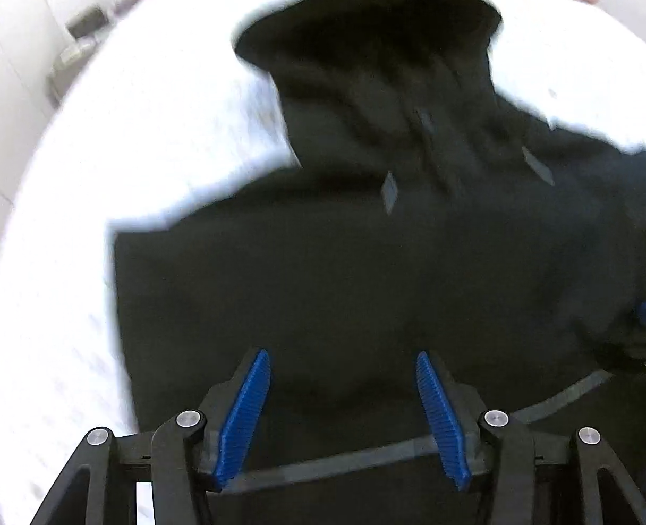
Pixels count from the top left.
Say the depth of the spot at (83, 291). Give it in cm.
23.4 centimetres.
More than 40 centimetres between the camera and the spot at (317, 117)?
No.
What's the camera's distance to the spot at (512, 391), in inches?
6.1 inches.
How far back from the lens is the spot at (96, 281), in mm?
237 millimetres.
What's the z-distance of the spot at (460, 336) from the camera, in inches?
6.7 inches.
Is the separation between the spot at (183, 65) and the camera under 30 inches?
Yes.
